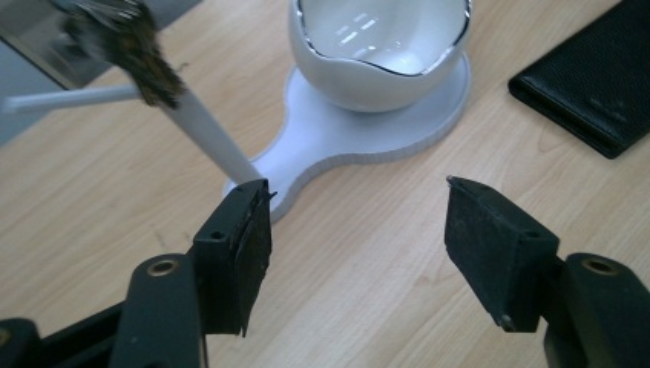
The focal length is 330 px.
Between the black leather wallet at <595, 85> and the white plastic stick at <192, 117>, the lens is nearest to the white plastic stick.
